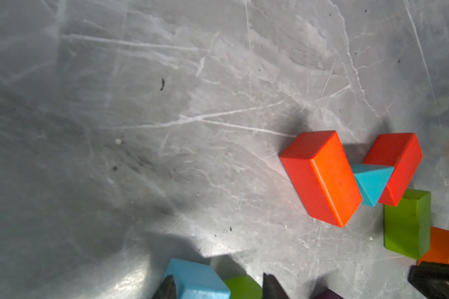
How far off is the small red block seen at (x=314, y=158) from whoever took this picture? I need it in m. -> Roughly 0.133 m from the viewpoint.
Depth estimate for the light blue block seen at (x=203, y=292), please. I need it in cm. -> About 9.8 cm from the camera.
